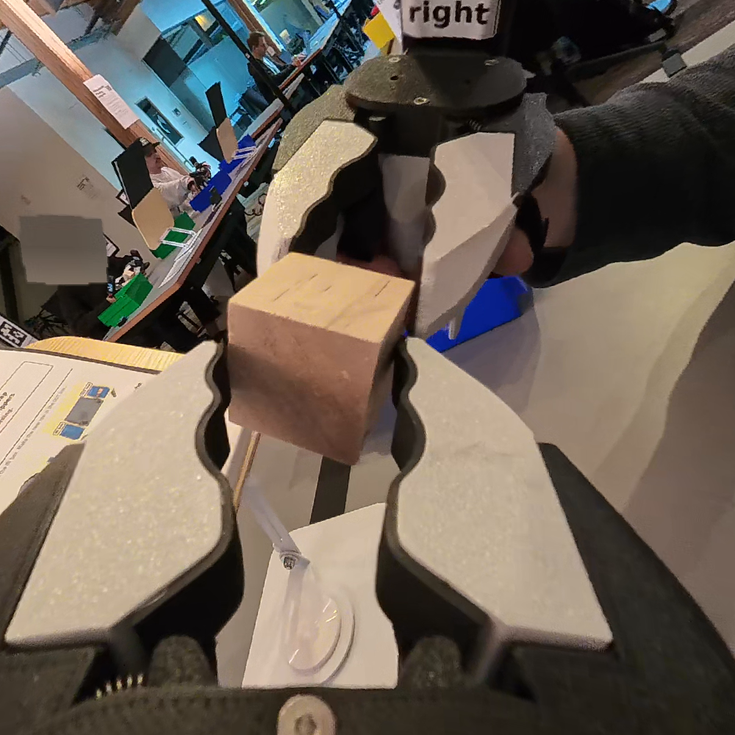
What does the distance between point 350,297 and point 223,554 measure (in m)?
0.075

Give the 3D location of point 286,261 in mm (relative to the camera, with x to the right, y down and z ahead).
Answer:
(-24, -30, 138)

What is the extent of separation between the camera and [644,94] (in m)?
0.320

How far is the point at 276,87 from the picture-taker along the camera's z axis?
13.302 ft

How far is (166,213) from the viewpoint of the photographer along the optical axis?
2736 millimetres

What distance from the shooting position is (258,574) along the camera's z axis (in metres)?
0.511

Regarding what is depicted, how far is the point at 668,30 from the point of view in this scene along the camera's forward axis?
2308 millimetres

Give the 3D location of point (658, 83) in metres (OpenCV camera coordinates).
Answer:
(0.170, -0.170, 0.327)

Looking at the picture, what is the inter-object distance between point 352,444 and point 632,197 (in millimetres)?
267

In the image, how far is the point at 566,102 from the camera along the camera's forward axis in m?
2.276

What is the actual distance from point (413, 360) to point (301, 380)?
0.028 m

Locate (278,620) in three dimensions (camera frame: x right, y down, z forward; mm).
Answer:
(-88, 237, 442)

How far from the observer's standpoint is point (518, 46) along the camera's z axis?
199.1 centimetres

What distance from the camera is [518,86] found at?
20.0 cm

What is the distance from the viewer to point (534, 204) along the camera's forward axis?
256 mm
